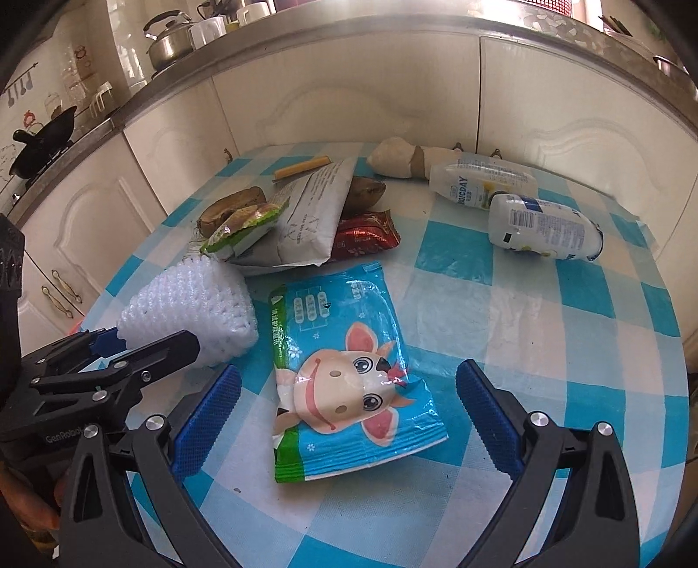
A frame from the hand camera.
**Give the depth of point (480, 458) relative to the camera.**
It's 99 mm away.

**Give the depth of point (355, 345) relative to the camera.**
It's 133 mm away.

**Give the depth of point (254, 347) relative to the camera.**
It's 155 mm away.

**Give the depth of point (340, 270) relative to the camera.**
It's 186 mm away.

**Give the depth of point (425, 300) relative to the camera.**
It's 161 mm away.

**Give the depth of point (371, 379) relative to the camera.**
It's 118 mm away.

